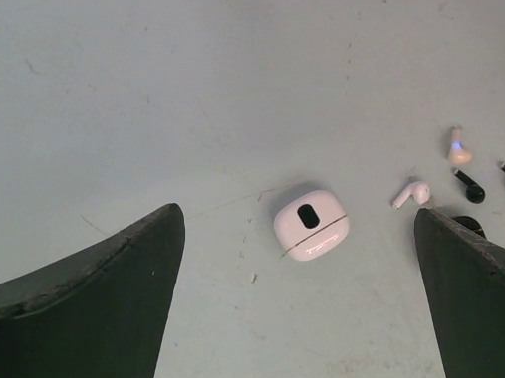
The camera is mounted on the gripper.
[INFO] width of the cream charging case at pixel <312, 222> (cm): 5
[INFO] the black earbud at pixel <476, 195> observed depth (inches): 13
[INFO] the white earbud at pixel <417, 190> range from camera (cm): 34
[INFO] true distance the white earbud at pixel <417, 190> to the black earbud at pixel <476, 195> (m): 0.05
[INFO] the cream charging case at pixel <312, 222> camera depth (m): 0.32
